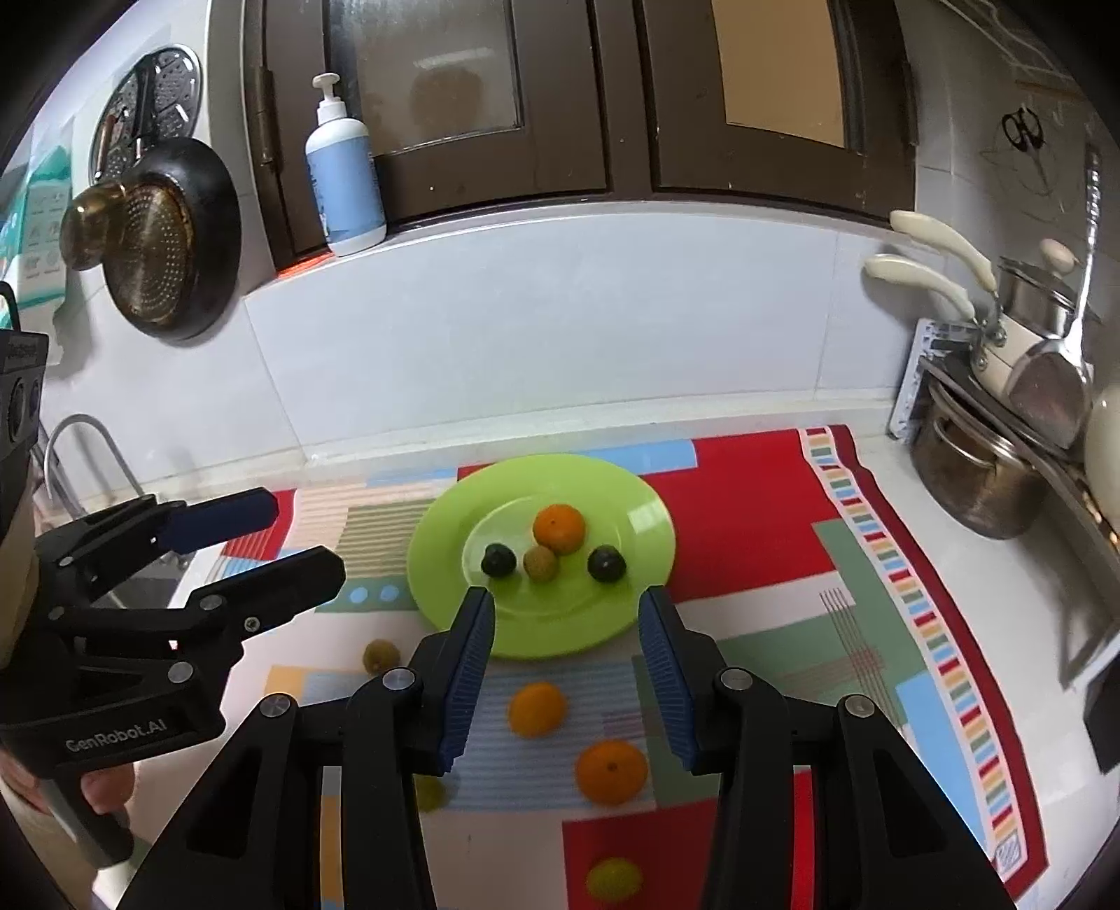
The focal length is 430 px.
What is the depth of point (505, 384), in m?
0.403
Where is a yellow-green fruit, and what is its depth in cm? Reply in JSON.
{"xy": [429, 788], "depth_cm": 19.4}
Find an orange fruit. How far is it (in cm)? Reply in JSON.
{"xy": [612, 772], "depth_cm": 18.9}
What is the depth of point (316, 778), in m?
0.059
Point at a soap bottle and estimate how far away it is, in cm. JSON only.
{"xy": [340, 162], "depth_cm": 25.3}
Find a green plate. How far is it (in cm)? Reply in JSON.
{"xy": [565, 614], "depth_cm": 30.1}
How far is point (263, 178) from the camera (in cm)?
28.2
